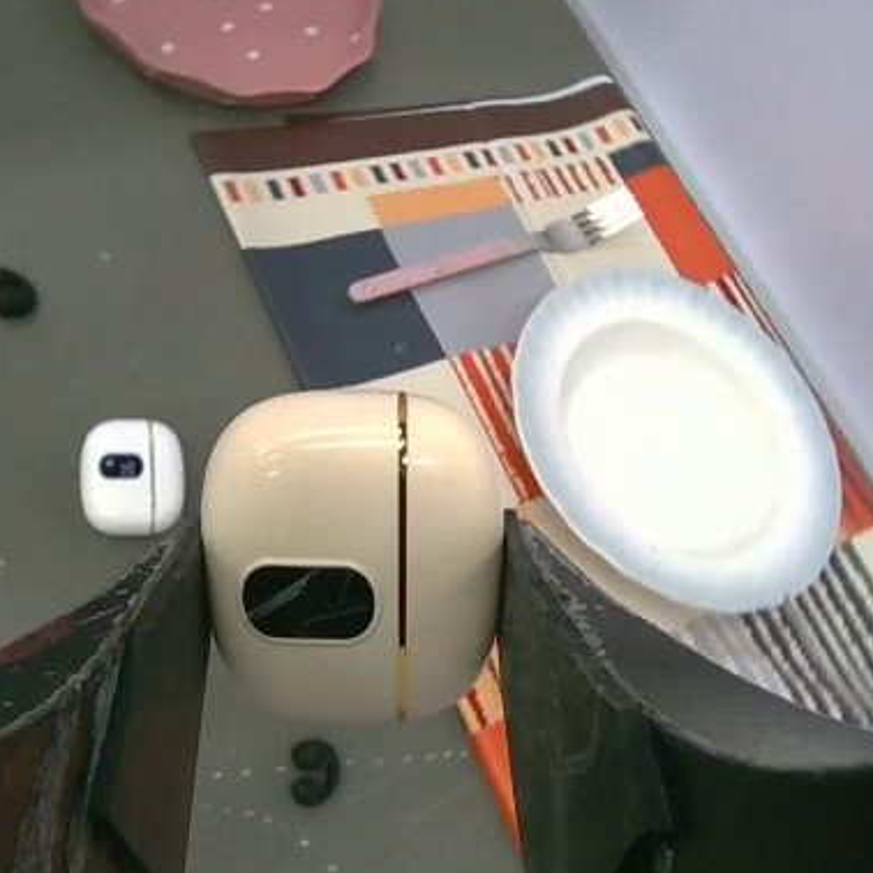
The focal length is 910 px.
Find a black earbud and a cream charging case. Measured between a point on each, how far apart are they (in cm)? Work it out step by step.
Black earbud: pixel (315, 756), depth ≈ 38.7 cm
Cream charging case: pixel (349, 518), depth ≈ 12.2 cm
Difference in the image plane ≈ 13.2 cm
Depth difference = 38.7 − 12.2 = 26.5 cm
Distance = √(difference in the image plane² + depth difference²) = √(13.2² + 26.5²) = 29.6 cm
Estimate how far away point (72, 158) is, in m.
0.488
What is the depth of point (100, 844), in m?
0.080
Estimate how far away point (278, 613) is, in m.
0.126
